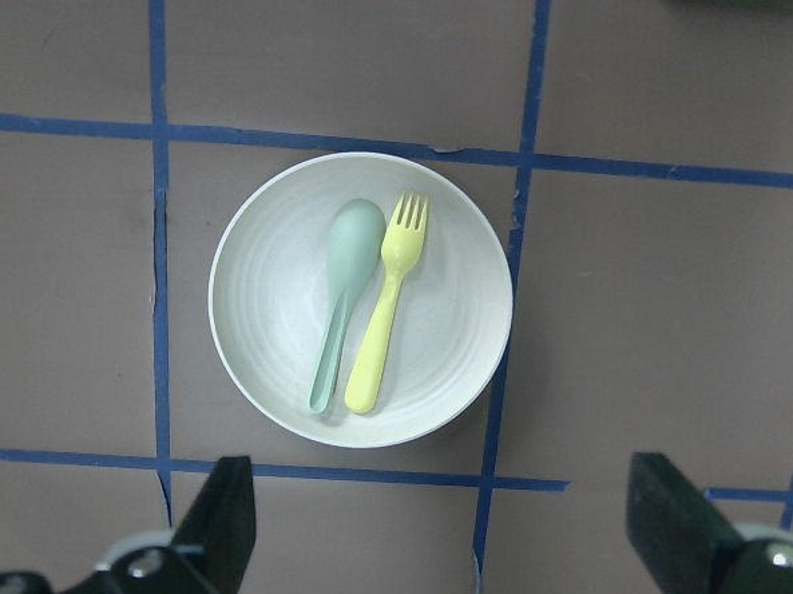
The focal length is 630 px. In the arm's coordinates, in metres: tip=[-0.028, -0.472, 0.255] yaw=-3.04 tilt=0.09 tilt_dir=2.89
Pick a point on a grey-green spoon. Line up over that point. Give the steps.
Grey-green spoon: at (338, 288)
Spot straight below the gripper: (386, 283)
Offset right in the image: about -0.031 m
Offset up in the image: about -0.001 m
Image right, in the arm's axes = (cos(yaw), sin(yaw)) = (cos(-3.04), sin(-3.04)) = (-0.995, -0.101)
Image up, in the arm's axes = (-sin(yaw), cos(yaw)) = (0.101, -0.995)
Move = offset right * image right + offset up * image up = -0.031 * (-0.995, -0.101) + (-0.001) * (0.101, -0.995) = (0.031, 0.004) m
Goal = tip + move = (-0.028, -0.472) + (0.031, 0.004) = (0.003, -0.468) m
Distance to move = sqrt(0.031^2 + 0.004^2) = 0.031 m
Lined up before moving (within 0.02 m)? 0.031 >= 0.02, so no
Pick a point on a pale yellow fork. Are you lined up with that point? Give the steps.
Pale yellow fork: at (385, 324)
Spot straight below the gripper: (386, 283)
Offset right in the image: about -0.001 m
Offset up in the image: about -0.027 m
Image right, in the arm's axes = (cos(yaw), sin(yaw)) = (cos(-3.04), sin(-3.04)) = (-0.995, -0.101)
Image up, in the arm's axes = (-sin(yaw), cos(yaw)) = (0.101, -0.995)
Move = offset right * image right + offset up * image up = -0.001 * (-0.995, -0.101) + (-0.027) * (0.101, -0.995) = (-0.002, 0.027) m
Goal = tip + move = (-0.028, -0.472) + (-0.002, 0.027) = (-0.030, -0.445) m
Distance to move = sqrt((-0.002)^2 + 0.027^2) = 0.027 m
Lined up (within 0.02 m)? 0.027 >= 0.02, so no
